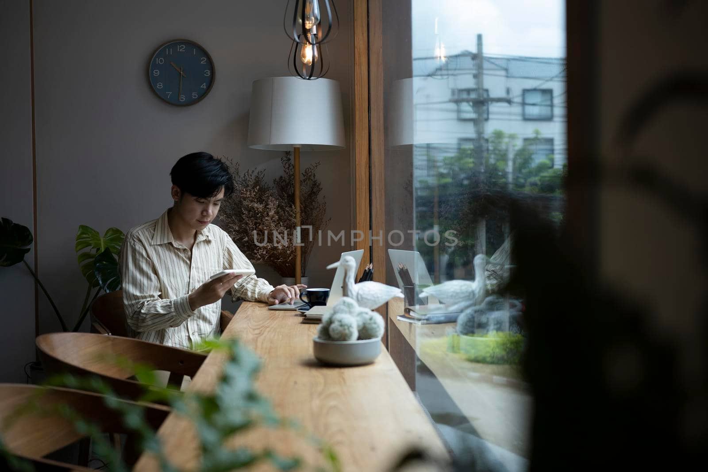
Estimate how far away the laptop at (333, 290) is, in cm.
170.2
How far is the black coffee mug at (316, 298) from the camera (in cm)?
217.4
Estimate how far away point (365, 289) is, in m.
1.416
